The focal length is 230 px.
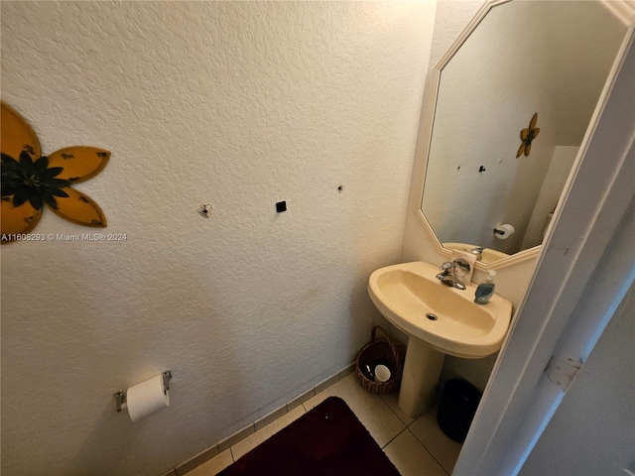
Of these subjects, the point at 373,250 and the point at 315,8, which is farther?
the point at 373,250

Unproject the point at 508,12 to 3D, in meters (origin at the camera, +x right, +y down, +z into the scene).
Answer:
(0.68, -0.80, 0.82)

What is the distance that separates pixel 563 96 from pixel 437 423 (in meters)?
1.53

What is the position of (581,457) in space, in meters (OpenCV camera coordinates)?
(0.45, 0.37, 0.40)

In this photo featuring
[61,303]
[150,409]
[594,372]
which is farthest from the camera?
[150,409]

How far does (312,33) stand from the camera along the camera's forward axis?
732mm

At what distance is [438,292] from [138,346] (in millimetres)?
1211

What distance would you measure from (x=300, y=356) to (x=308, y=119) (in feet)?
3.59

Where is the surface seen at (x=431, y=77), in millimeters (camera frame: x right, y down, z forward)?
(499, -703, 1023)

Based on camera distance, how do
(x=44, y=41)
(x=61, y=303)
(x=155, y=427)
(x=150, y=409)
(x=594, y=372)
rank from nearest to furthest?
(x=594, y=372)
(x=44, y=41)
(x=61, y=303)
(x=150, y=409)
(x=155, y=427)

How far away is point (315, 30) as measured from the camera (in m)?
0.73

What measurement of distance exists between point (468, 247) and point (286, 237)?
84 centimetres

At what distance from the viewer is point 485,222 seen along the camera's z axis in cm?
103

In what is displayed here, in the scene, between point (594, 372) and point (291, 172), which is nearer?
point (594, 372)

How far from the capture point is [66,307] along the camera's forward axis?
0.64 m

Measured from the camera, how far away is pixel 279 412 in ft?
4.10

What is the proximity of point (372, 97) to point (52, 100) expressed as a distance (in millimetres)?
933

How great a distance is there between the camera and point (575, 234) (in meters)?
0.36

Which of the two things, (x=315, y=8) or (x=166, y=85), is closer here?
(x=166, y=85)

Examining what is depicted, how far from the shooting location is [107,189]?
0.60 m

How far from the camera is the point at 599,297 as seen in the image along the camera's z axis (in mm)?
355

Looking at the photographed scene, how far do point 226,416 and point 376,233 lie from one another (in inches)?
44.2

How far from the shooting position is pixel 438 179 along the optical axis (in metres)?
1.13
